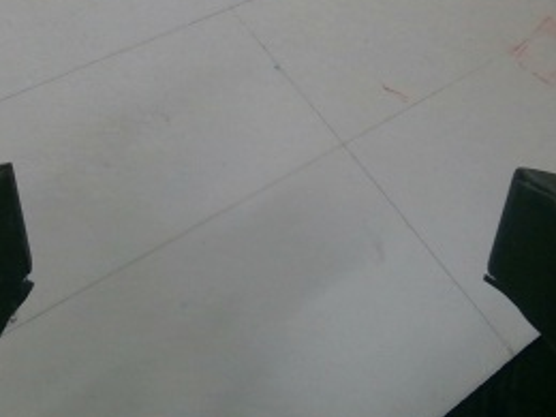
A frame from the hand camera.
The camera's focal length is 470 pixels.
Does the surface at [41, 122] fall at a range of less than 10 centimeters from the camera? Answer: No.
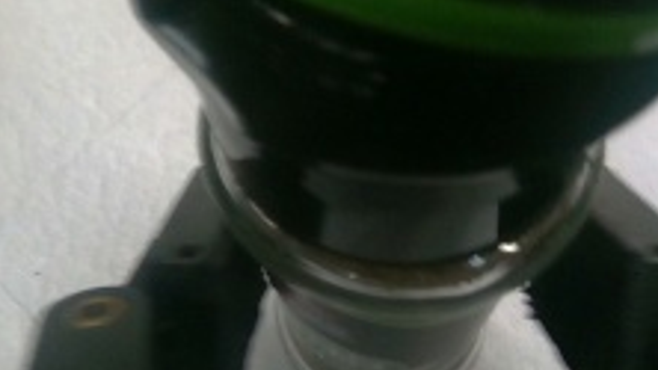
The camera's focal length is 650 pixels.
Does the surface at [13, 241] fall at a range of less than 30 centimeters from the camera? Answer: Yes.
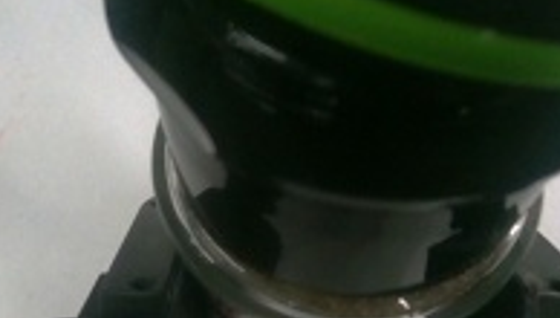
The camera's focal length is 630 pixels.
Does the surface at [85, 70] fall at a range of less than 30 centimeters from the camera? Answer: Yes.
